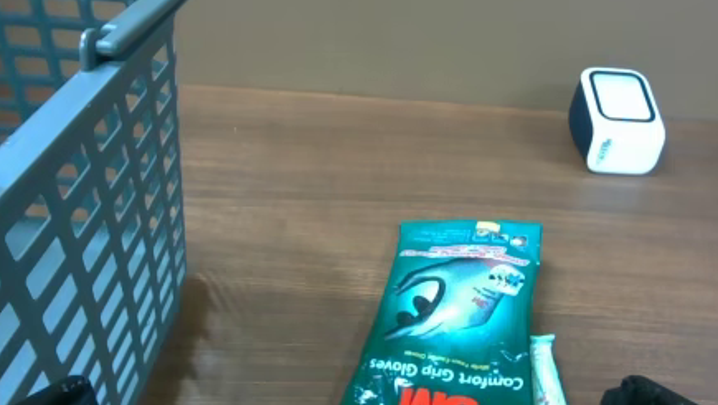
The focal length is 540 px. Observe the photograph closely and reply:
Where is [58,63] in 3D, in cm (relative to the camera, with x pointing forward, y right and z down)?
(38.7, -21.7, -10.0)

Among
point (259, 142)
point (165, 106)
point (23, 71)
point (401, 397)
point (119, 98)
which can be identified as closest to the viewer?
point (119, 98)

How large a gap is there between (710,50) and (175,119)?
0.702 meters

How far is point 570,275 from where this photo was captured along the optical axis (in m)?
0.524

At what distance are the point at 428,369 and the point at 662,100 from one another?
1.937 ft

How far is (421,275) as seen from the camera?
1.552 feet

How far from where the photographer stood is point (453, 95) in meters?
0.770

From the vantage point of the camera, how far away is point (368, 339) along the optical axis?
1.421 ft

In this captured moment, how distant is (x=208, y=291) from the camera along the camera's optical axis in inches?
18.91

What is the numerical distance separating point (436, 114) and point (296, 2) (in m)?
0.239

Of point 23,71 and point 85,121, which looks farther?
point 23,71

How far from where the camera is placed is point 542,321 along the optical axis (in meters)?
0.478

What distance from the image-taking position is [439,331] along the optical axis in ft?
1.383

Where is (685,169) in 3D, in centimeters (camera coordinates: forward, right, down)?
(67.9, 41.7, -4.2)

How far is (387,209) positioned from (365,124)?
0.170m

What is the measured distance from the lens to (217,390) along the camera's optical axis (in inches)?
15.96

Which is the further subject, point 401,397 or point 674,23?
point 674,23

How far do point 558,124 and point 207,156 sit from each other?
47.4 centimetres

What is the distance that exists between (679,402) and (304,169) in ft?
1.861

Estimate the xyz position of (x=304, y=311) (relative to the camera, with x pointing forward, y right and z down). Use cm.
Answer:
(47.0, -4.8, 9.6)

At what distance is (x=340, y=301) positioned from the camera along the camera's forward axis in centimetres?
48.1

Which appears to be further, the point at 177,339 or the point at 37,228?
the point at 177,339

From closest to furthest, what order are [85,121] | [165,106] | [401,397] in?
[85,121] → [165,106] → [401,397]
